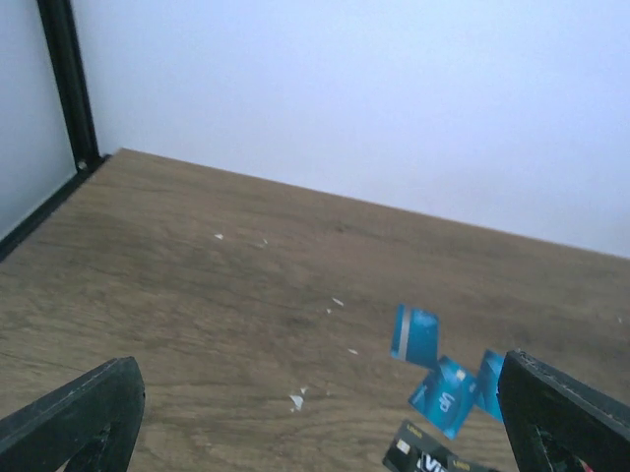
Estimate the real-world distance between point x=609, y=366 and point x=86, y=220.
Answer: 70 cm
Tell me the distance from the viewpoint to point x=330, y=355.
Answer: 42 cm
Estimate depth: point x=192, y=366.
Answer: 38 cm
Given point x=86, y=220 and point x=212, y=371, return the one closer to the camera.
Answer: point x=212, y=371
What's the range from the camera to point x=554, y=62?
Answer: 50 cm
What depth would a depth sensor at the camera report for point x=33, y=157?
Answer: 54 cm
Compute the norm of the vector from point x=192, y=366 to point x=330, y=355.
Answer: 14 cm
